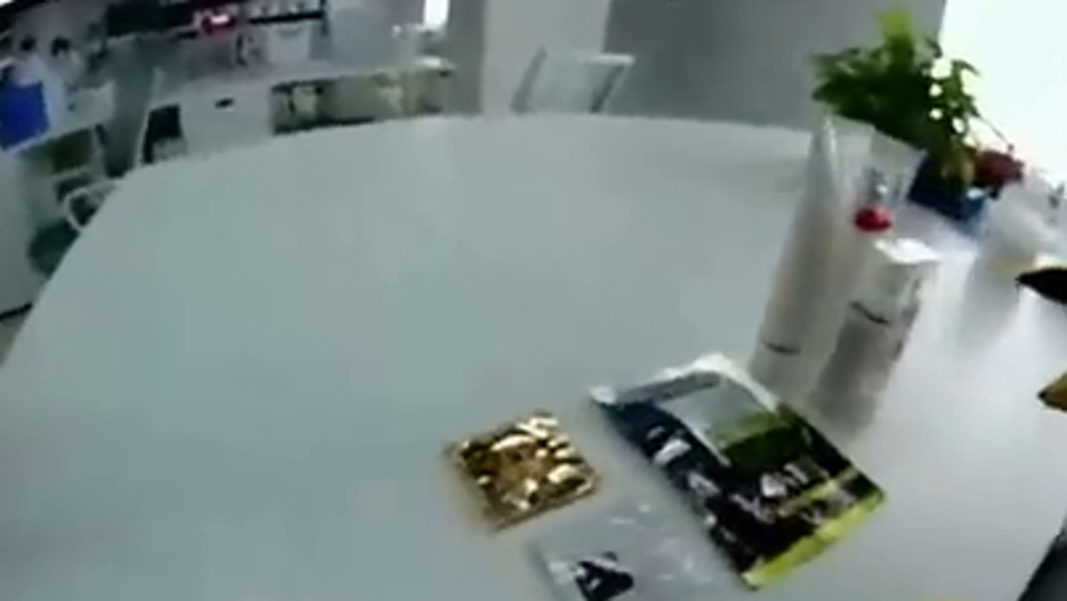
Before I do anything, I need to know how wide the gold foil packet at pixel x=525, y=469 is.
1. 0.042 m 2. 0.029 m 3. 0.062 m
3. 0.062 m
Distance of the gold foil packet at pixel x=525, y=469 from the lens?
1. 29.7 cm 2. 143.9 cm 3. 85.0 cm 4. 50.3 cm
1. 29.7 cm
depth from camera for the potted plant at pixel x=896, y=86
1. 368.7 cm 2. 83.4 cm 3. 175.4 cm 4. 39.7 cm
2. 83.4 cm
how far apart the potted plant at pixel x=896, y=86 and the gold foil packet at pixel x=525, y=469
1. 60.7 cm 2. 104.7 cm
2. 104.7 cm
